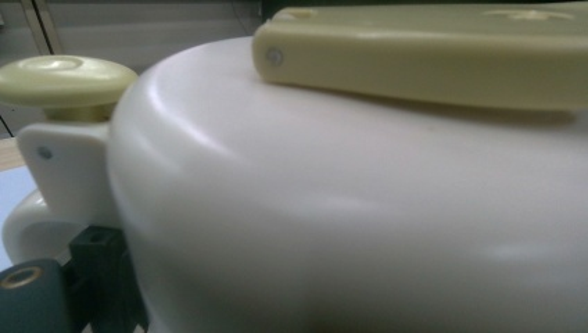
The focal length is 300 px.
the white lid located at (347, 208) camera range: 4.5 centimeters.
viewer distance to pixel (106, 297): 6.8 centimeters.
pixel (486, 46) range from camera: 5.4 centimeters.
